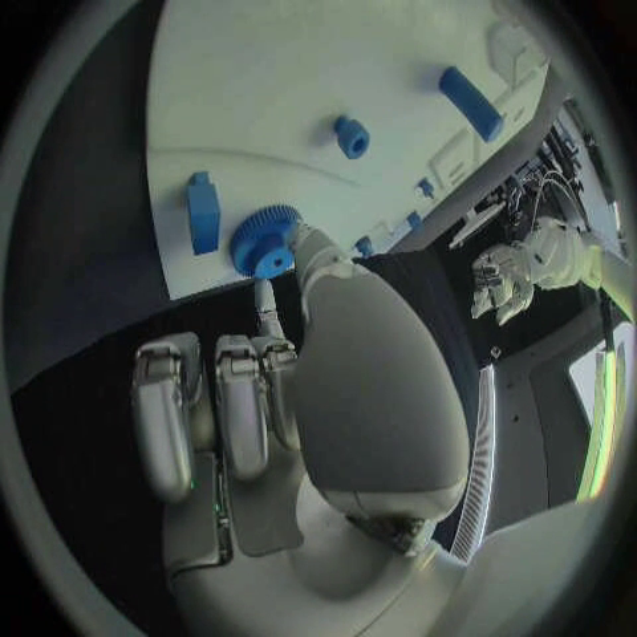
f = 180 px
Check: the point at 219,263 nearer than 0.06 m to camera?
nope
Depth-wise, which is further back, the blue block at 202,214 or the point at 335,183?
the point at 335,183
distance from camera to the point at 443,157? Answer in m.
0.129 m
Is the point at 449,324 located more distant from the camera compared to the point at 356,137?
yep
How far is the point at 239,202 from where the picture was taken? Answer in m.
0.094 m
